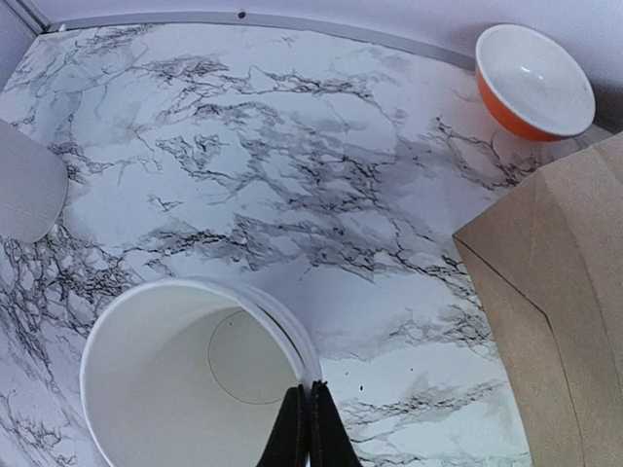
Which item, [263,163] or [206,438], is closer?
[206,438]

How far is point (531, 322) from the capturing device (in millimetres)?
165

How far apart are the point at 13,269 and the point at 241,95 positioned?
318 mm

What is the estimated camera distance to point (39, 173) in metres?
0.25

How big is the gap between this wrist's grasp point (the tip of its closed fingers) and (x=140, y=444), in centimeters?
7.6

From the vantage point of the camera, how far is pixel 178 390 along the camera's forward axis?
0.462 ft

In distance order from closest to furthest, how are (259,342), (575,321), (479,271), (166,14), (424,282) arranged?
(575,321) → (259,342) → (479,271) → (424,282) → (166,14)

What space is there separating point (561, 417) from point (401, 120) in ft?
0.85

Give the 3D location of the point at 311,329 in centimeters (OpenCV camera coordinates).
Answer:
(0.5, 7.1, 23.5)

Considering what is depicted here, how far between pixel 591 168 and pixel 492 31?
6.76 inches

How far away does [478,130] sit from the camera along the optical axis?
260 mm

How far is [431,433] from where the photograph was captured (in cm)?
20.6

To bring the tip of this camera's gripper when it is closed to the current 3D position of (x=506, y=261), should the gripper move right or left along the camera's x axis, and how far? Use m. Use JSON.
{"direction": "right", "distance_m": 0.121}

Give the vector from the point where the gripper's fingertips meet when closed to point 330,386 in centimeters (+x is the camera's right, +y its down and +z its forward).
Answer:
(1.8, 6.0, 13.0)

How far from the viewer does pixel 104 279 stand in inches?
10.31

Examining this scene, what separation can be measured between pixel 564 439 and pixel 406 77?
1.046 ft

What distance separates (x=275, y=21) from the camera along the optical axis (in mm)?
326

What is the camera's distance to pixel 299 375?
0.09 metres

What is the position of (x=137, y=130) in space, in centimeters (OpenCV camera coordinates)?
(-16.5, -9.9, 29.7)

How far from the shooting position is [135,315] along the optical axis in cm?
11.5

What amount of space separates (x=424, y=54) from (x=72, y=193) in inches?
15.16

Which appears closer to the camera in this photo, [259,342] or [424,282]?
[259,342]

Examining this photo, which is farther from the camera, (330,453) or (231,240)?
(231,240)

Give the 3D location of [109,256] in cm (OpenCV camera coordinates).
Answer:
(-17.4, 2.3, 26.7)

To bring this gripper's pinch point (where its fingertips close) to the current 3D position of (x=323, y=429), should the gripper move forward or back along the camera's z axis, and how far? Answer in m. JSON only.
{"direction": "back", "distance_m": 0.024}

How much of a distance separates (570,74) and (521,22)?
6.6 centimetres

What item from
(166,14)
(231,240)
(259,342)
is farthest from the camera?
(166,14)
